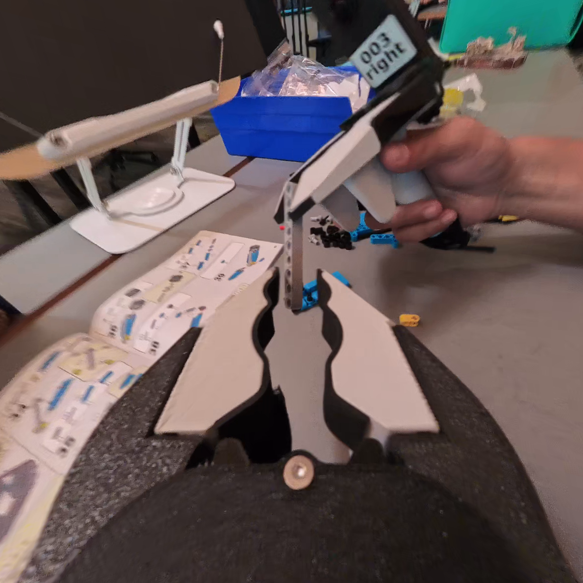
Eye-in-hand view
[request] Guess how far point (359,131) is from the lens. Measure in mm. Return JSON.
[reply] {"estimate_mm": 147}
[request] Guess how far point (453,378) is from the lens. Measure in mm. Return JSON.
[reply] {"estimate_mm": 73}
[request] I'd like the distance from the camera to point (123,541). Measure in mm. Return JSON.
[reply] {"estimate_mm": 43}
[request] If I'm looking through this camera, how far away is point (399,155)? Measure in mm. Return JSON.
[reply] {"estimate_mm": 163}
[request] In this picture, how far from the camera is point (154,88)? Measure in mm. Return JSON.
[reply] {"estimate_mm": 320}
[request] I need to know: is point (475,41) over 660 millimetres from the camera? Return JSON.
[reply] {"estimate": true}
